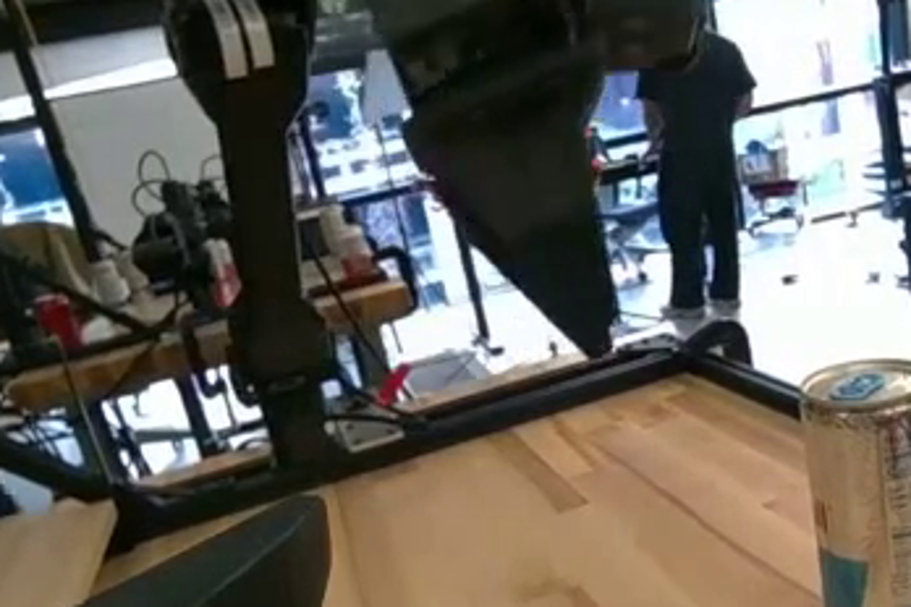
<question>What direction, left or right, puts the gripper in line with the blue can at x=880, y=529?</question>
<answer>right</answer>
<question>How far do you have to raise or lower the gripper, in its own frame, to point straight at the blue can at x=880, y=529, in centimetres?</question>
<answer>10.9 down</answer>
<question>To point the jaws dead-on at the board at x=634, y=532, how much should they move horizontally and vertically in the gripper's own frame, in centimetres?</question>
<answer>3.1 right and 21.5 down</answer>
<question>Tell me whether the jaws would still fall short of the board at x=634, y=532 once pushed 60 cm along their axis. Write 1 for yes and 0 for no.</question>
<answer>0</answer>
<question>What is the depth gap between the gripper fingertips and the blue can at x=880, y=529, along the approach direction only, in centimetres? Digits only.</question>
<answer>20.2</answer>
